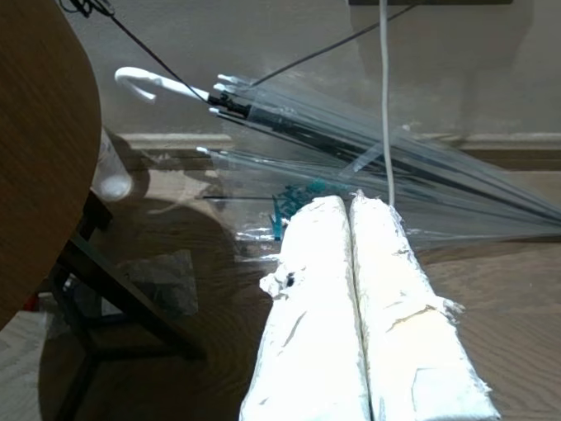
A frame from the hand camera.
- deeper object, the point at 338,68 vs the point at 126,265: point at 126,265
- the point at 299,56 distance from viewpoint (cm): 66
- the point at 80,391 depth (cm): 71
- depth of the point at 266,172 (cm): 70
- distance from camera to the point at 451,79 (cm): 68
- the point at 502,380 distance from viewpoint (cm): 68
